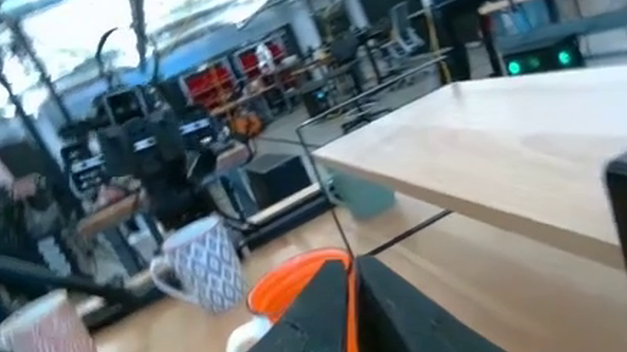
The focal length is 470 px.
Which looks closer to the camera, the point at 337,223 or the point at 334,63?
the point at 337,223

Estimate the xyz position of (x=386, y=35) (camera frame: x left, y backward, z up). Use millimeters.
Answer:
(-714, -4751, 1384)

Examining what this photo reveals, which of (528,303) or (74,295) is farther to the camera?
(74,295)

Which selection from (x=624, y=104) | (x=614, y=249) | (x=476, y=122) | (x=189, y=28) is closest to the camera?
(x=614, y=249)

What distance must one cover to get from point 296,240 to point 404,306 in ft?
2.131

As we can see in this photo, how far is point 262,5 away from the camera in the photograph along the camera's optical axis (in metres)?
4.644

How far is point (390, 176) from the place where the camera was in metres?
0.335

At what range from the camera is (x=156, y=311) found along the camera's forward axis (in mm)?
684

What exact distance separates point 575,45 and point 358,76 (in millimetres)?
1971

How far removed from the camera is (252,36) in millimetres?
4692

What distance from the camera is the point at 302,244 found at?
0.692 meters

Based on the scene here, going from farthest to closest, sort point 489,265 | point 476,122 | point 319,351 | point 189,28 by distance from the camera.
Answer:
point 189,28 > point 489,265 > point 476,122 > point 319,351

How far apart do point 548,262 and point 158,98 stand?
0.506 m

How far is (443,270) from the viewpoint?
47.1 centimetres

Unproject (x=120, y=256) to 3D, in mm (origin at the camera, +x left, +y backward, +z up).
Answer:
(871, -2071, -363)

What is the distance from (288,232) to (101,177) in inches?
12.36

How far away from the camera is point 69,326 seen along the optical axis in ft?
1.822

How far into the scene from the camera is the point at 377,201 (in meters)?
0.683

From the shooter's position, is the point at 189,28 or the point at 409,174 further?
the point at 189,28

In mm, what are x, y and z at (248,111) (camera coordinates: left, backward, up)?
(668, -4821, 651)

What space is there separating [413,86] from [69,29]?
3.120 meters

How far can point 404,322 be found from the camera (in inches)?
2.88

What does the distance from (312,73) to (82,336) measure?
4.426m
